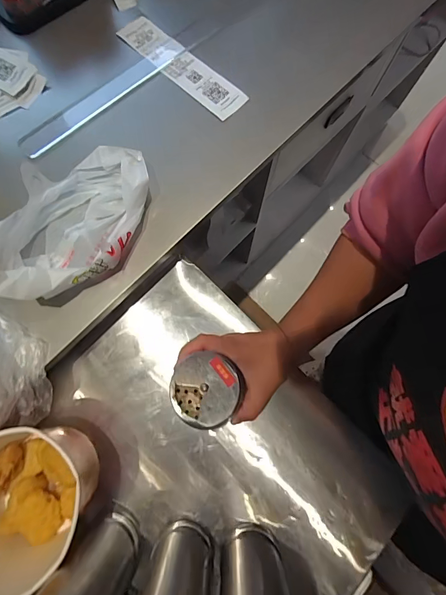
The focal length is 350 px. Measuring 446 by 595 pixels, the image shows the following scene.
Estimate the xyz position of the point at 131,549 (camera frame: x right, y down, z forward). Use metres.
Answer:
(-0.095, 0.253, 0.422)

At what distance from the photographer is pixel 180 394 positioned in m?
0.353

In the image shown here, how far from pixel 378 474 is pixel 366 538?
0.062 meters

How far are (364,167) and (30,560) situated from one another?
1.440m

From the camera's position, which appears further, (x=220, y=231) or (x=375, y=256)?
(x=220, y=231)

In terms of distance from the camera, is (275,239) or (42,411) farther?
(275,239)

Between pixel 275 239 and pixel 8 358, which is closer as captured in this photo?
pixel 8 358

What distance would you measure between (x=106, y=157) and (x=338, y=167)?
45.07 inches

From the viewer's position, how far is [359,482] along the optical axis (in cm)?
44.6

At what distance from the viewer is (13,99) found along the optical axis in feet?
1.474

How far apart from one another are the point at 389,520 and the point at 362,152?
130.8 centimetres

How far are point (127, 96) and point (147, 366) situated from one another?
1.215 feet

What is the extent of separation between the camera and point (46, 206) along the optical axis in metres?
0.403

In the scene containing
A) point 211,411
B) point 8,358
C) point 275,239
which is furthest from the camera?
point 275,239

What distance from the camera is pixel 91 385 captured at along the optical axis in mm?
458

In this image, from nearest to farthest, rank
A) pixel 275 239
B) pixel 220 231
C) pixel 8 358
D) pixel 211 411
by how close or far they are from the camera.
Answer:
1. pixel 211 411
2. pixel 8 358
3. pixel 220 231
4. pixel 275 239

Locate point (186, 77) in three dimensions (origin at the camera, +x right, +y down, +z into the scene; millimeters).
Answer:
(-55, -328, 463)

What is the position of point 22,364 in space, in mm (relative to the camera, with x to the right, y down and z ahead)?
(-211, 64, 387)

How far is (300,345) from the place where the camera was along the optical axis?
40.3cm

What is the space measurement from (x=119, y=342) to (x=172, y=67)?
40.2 centimetres

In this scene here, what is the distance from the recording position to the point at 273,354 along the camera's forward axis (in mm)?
402

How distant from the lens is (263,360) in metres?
0.400

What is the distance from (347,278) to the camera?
0.377 m
